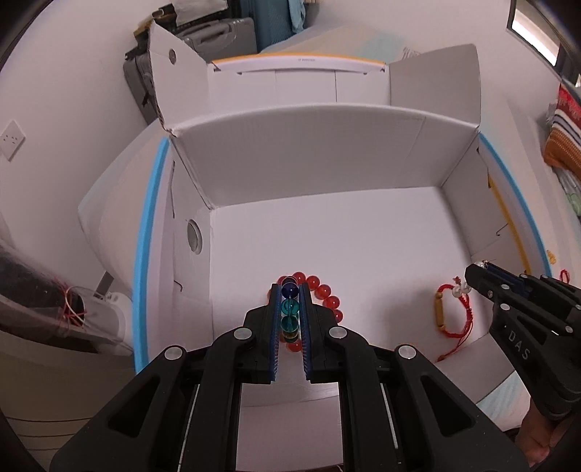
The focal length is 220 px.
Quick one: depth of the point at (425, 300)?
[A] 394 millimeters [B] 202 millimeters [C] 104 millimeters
B
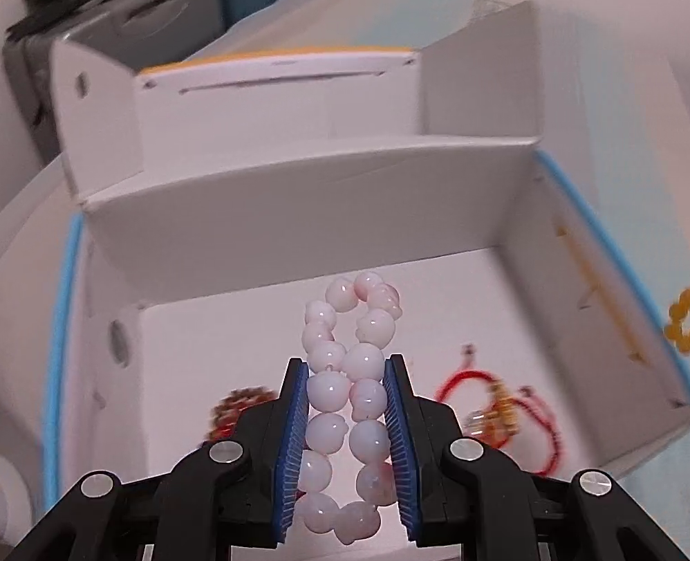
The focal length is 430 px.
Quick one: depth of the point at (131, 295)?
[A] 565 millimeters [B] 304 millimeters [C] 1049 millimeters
B
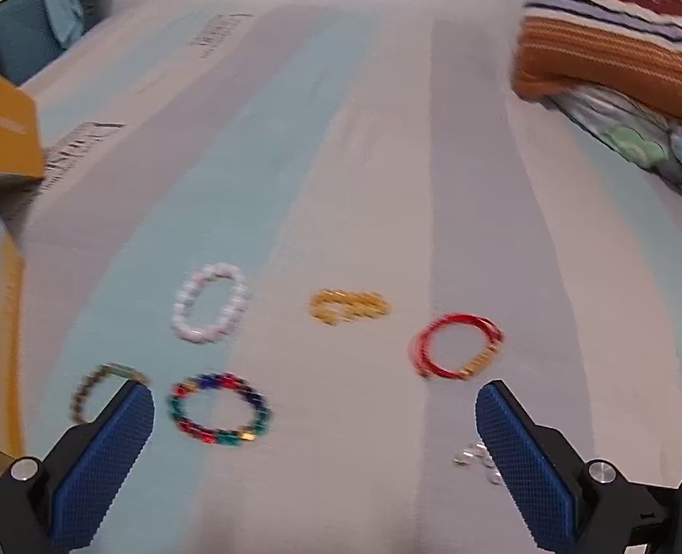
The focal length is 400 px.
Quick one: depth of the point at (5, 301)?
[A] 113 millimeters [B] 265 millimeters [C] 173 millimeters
B
